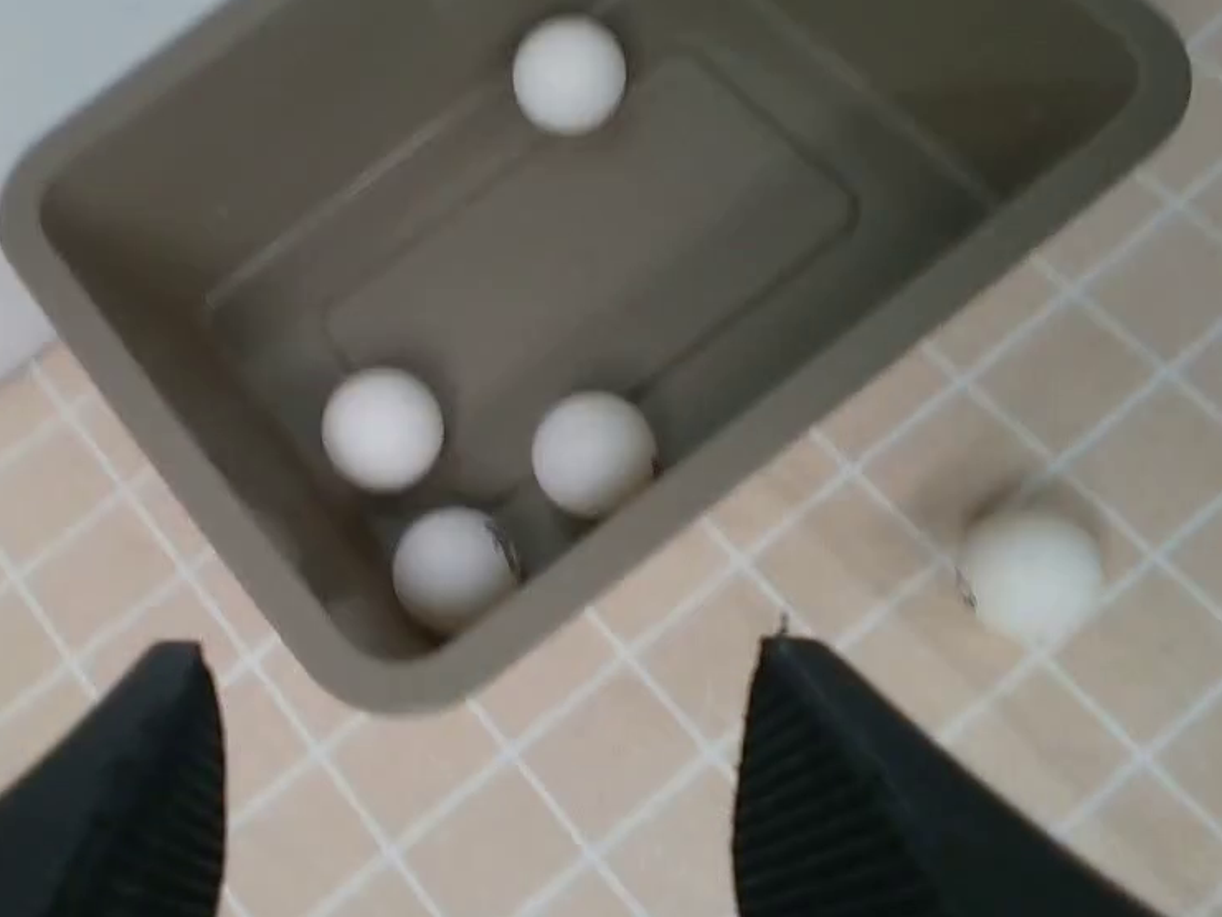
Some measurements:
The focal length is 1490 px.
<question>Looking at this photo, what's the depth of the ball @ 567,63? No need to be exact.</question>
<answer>20 inches.</answer>
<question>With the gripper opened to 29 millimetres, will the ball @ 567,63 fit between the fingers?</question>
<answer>No.</answer>
